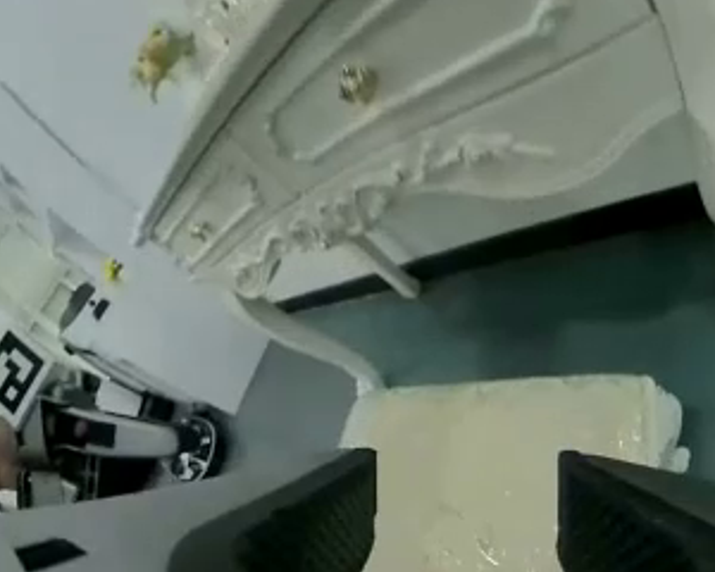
Q: Guess how far point (146, 282) is from the lens. Use centimeters. No need to be exact.
A: 176 cm
Q: Along the viewing direction, how far away is point (244, 129) in centimeters? No need to be exact.
A: 38 cm
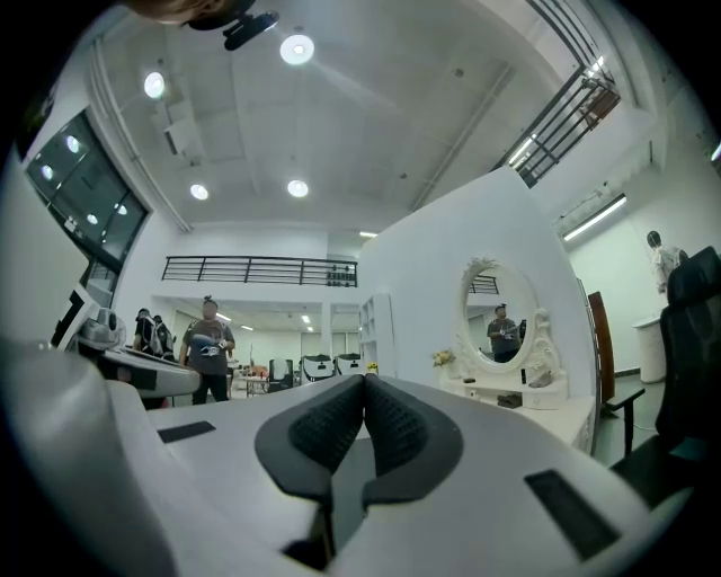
Q: Guess how far point (311, 371) is from the lens. Use centimeters. No need to be exact.
A: 301 cm
Q: Along the viewing direction, how far away is point (454, 325) in centimeters? No need to be exact.
A: 123 cm
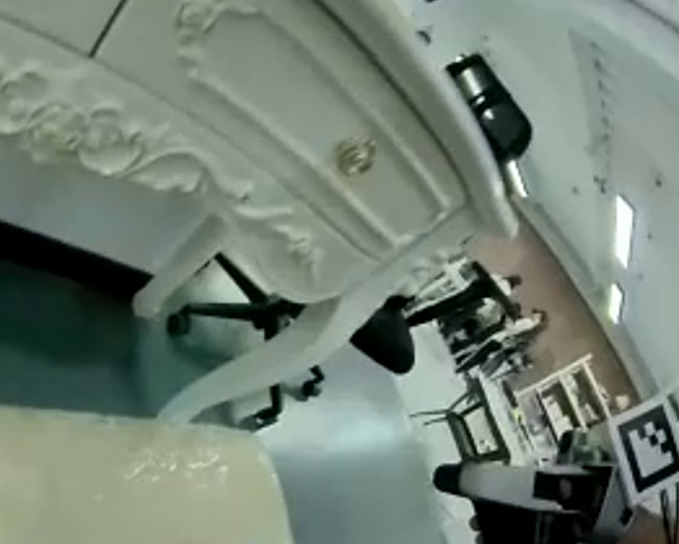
Q: Guess how far point (94, 343) is from the lens. Use centimeters. No need to be exact.
A: 77 cm
Q: Along the viewing direction, how far away is point (314, 130) in centimeters? No need to be exact.
A: 35 cm
